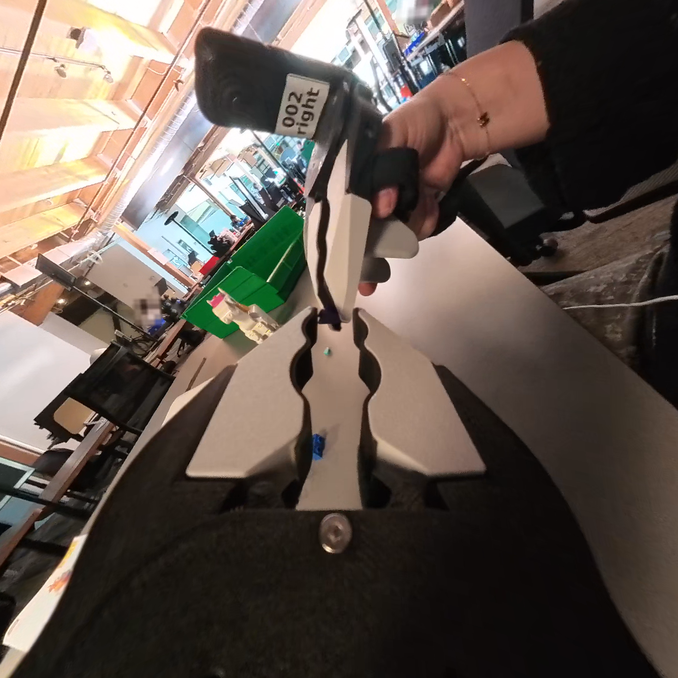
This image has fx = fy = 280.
Can you tell me whether the spot at pixel column 329, row 661 or the spot at pixel column 97, row 128 is closer to the camera? Reply in plain English.
Answer:
Between the spot at pixel column 329, row 661 and the spot at pixel column 97, row 128, the one that comes first in depth is the spot at pixel column 329, row 661.
Let me know the depth of the spot at pixel column 403, row 88. Reply in plain English.
Answer:
From where the picture was taken, the spot at pixel column 403, row 88 is about 4.21 metres away.
Depth to the spot at pixel column 79, row 91, please. Reply in plain English.
Answer:
The range from the camera to the spot at pixel column 79, row 91 is 3.98 metres.
How much distance lies between the spot at pixel column 182, row 8 and the spot at pixel column 403, row 88, point to point? Reply in plain English.
Answer:
Measured in 3D, the distance from the spot at pixel column 182, row 8 to the spot at pixel column 403, row 88 is 3.53 metres.
the depth at the spot at pixel column 234, row 21? Reply in plain English.
Answer:
The distance between the lens and the spot at pixel column 234, row 21 is 4.15 metres.
Depth of the spot at pixel column 182, row 8 from the viewer? Reply in plain English.
Answer:
The photo places the spot at pixel column 182, row 8 at a depth of 4.26 metres.
